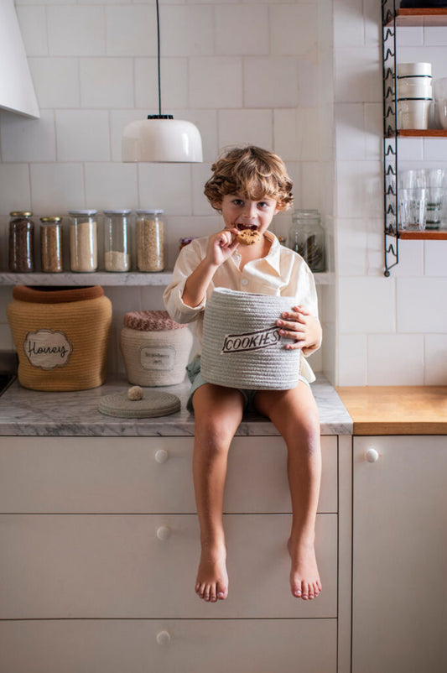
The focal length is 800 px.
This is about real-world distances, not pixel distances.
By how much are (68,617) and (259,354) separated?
0.89m

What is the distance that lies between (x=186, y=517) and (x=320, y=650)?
1.67ft

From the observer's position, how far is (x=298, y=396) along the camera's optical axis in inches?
76.5

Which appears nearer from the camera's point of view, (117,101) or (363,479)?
(363,479)

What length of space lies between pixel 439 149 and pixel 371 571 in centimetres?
121

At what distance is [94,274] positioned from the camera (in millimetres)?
2410

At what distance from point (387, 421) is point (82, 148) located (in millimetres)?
1264

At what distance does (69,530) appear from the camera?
2.06 m

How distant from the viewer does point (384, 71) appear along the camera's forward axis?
2.23 metres

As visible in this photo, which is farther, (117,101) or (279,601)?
(117,101)

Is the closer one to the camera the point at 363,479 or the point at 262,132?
the point at 363,479

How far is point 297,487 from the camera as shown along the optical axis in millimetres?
1919

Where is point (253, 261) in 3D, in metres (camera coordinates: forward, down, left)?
(2.05, -0.19, -0.08)

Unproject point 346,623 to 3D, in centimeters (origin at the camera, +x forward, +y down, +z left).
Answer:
(210, 76, -32)

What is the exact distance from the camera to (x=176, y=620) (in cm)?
210

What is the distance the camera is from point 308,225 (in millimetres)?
2412

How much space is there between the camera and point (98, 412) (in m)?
2.14

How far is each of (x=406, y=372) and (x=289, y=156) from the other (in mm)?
755

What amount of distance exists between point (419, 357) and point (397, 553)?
598 millimetres

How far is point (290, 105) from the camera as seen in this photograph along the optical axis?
2463mm

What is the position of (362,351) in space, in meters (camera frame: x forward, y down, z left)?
(2.36, 0.04, -0.41)
